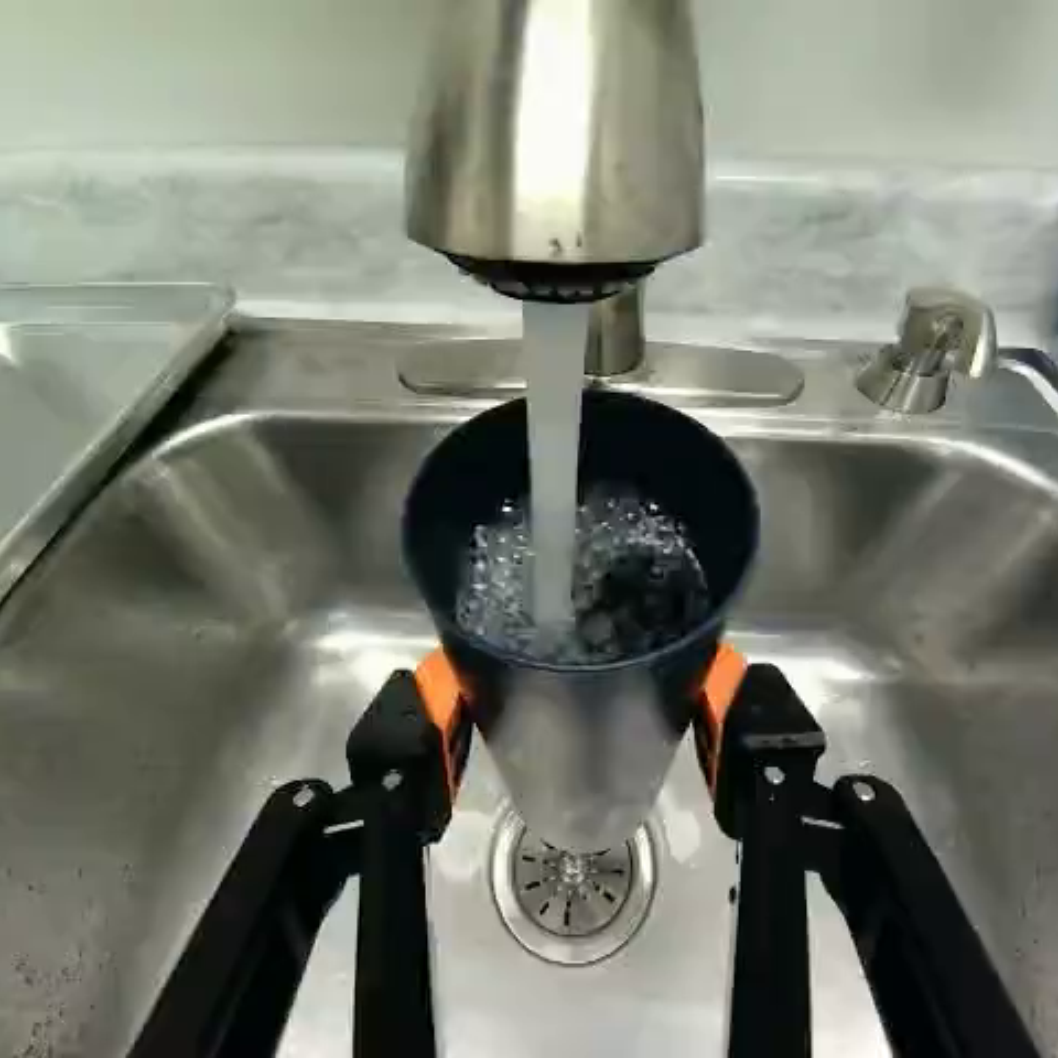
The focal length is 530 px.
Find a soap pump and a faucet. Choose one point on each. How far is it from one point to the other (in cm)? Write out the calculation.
Soap pump: pixel (929, 349), depth ≈ 30.3 cm
Faucet: pixel (558, 157), depth ≈ 7.5 cm
Difference in the image plane ≈ 21.4 cm
Depth difference = 30.3 - 7.5 = 22.8 cm
Straight-line distance = √(difference in the image plane² + depth difference²) = √(21.4² + 22.8²) = 31.3 cm
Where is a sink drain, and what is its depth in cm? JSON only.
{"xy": [571, 887], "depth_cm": 35.3}
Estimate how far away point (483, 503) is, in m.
0.126
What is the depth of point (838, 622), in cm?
40.8
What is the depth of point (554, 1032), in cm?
30.6
